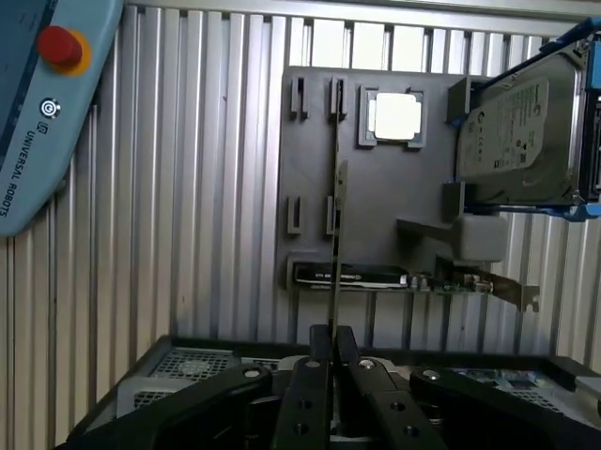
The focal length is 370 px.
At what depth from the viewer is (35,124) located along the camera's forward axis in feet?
1.032

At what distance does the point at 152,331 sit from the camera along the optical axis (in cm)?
36.7

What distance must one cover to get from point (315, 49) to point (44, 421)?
18.02 inches

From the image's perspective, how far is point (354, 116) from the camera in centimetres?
35.6

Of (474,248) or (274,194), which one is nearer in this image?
(474,248)

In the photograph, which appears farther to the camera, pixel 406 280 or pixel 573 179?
pixel 406 280

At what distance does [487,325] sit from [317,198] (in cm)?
22.1

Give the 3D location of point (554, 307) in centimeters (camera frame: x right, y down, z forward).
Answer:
(26.6, 8.1, 38.2)

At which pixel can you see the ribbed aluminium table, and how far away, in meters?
(189,187), 0.359 meters

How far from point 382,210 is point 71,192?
0.304m

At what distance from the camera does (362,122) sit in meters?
0.348

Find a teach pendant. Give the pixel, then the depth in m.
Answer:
(42, 104), 0.312 m

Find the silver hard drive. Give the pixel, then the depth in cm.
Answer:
(516, 131), 27.1 cm

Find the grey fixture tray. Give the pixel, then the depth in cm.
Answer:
[376, 201], 36.3 cm

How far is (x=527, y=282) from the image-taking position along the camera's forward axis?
14.96 inches

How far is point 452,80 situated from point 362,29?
3.98 inches

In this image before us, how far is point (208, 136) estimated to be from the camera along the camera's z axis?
0.358m

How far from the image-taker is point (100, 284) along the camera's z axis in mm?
362

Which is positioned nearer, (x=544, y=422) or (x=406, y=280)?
(x=544, y=422)

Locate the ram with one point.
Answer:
(335,235)

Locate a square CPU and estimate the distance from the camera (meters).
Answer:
(394, 116), 0.345 meters

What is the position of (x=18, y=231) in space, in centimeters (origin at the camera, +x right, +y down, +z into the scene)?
(-25.5, 0.2, 33.1)

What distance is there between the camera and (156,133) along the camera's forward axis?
357 mm
